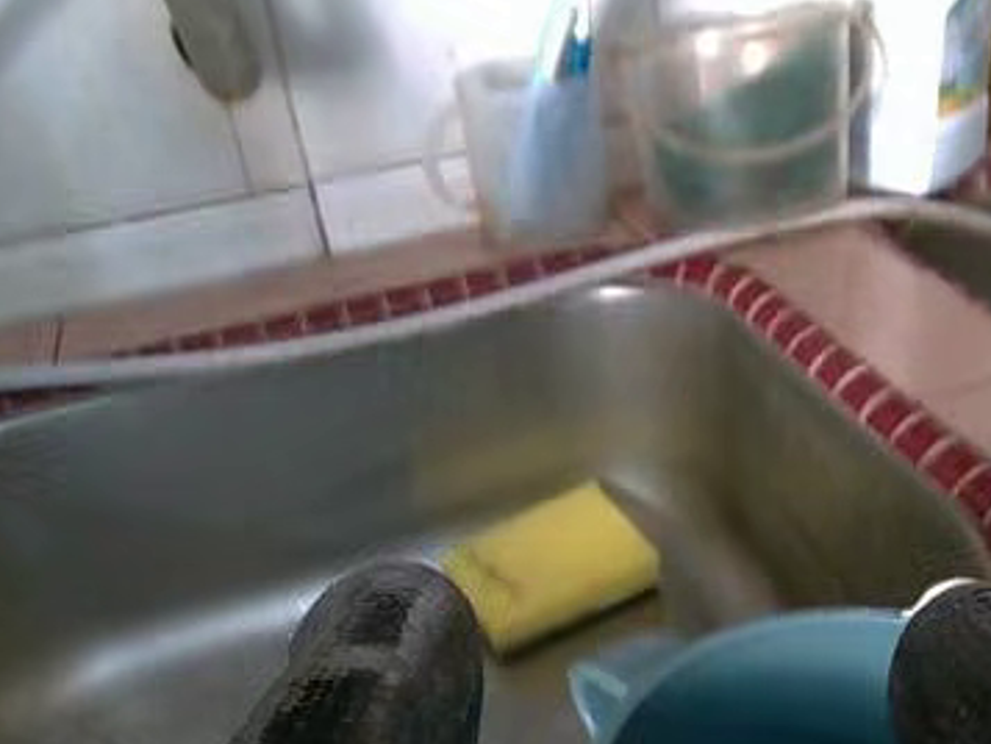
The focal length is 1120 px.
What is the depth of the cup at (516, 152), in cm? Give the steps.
Actual span ≈ 8.0 cm
Endpoints: (516, 62), (516, 240)
Span in the image = 240 - 62 = 178 px
Distance from the camera = focal length × actual span / span in the image = 1120 × 8.0 / 178 = 50.3 cm
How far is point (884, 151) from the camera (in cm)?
55.4
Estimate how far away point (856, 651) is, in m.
0.174
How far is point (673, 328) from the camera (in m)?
0.532
